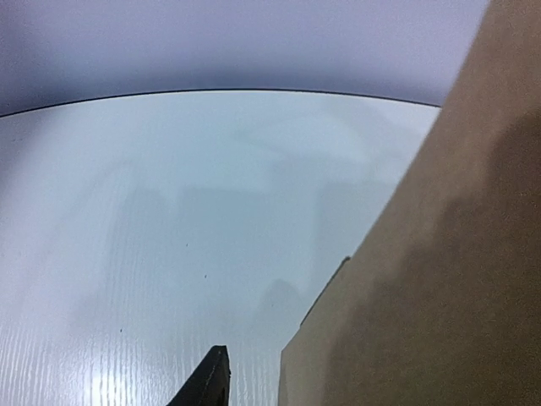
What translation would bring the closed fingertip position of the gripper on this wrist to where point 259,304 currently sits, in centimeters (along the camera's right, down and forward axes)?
(-0.5, 0.9, 8.4)

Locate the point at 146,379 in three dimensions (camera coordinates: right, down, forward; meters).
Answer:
(-0.068, 0.102, 0.139)

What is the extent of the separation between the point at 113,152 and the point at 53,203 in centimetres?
7.9

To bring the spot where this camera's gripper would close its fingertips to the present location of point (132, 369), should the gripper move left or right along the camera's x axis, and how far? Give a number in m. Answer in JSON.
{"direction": "left", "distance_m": 0.081}

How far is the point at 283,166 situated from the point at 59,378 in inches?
9.60

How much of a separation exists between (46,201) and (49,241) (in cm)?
4.9

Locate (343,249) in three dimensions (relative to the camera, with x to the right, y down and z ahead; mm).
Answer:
(59, 34, 206)

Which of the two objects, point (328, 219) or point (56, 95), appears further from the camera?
point (56, 95)

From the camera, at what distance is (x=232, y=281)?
186mm

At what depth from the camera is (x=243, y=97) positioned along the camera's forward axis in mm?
336

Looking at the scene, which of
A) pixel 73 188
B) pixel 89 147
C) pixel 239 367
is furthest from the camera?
pixel 89 147

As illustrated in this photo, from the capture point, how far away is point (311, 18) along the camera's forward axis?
1.033 ft

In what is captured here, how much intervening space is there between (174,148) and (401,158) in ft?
0.765

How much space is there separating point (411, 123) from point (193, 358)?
0.353m

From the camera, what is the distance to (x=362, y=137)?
0.985 feet

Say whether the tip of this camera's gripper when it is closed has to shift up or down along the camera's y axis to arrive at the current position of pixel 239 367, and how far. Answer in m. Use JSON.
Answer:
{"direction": "down", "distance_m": 0.040}

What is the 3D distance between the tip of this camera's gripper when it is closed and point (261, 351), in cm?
7.3

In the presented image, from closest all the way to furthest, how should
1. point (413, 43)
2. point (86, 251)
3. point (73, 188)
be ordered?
point (86, 251) → point (73, 188) → point (413, 43)

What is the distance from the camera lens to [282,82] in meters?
0.386

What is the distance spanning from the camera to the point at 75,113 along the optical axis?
1.012 feet

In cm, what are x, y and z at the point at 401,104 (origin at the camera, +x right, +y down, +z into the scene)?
(19.7, -14.2, 36.5)

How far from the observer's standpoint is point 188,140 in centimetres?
27.7

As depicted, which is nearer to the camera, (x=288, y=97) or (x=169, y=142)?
(x=169, y=142)

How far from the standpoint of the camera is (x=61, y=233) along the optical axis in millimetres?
197

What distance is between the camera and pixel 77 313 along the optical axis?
0.158 meters

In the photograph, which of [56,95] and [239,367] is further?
[56,95]

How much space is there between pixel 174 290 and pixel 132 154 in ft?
0.493
